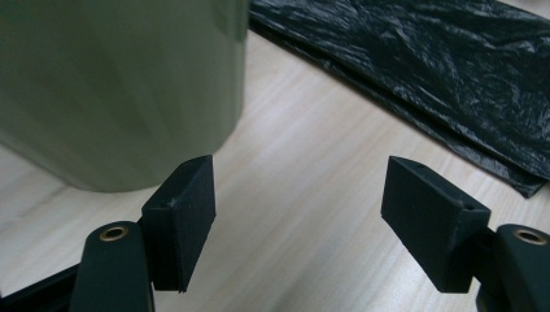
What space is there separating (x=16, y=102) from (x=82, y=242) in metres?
0.09

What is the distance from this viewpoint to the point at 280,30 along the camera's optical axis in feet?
0.87

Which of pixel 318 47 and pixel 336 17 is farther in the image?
pixel 336 17

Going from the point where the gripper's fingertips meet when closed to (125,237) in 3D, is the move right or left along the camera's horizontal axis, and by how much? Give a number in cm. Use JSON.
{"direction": "left", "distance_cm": 4.4}

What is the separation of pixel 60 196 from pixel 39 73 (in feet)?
0.37

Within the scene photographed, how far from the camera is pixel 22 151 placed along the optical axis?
0.449 ft

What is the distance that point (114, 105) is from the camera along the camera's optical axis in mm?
122

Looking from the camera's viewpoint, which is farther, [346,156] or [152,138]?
[346,156]

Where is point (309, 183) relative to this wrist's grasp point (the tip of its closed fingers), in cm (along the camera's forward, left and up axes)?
(7.4, -1.3, -1.1)

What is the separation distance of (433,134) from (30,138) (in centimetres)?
24.2

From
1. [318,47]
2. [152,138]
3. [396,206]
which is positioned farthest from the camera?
[318,47]

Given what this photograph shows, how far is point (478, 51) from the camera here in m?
0.27

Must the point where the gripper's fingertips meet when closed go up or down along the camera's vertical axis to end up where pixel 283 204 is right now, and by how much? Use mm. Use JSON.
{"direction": "down", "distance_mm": 23}

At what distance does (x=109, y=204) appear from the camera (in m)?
0.18

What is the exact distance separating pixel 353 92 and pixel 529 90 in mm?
151

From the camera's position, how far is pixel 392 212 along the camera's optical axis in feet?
0.33

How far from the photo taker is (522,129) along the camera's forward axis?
214 millimetres

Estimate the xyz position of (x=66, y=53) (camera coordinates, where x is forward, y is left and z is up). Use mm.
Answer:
(96, 72, 35)

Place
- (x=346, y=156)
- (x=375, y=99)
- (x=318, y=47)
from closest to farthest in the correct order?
(x=346, y=156) → (x=375, y=99) → (x=318, y=47)

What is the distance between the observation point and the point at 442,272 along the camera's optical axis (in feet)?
0.24

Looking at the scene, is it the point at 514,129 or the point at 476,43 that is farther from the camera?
the point at 476,43

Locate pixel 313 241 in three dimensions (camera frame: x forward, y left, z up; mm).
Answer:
(168, -23, -50)

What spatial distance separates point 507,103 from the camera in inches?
9.03

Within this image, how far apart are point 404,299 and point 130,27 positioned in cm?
18.1

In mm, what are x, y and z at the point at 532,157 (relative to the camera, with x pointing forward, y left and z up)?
(199, -184, -1)

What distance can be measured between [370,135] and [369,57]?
7.9cm

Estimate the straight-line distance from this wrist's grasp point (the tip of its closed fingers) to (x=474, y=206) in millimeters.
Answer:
60
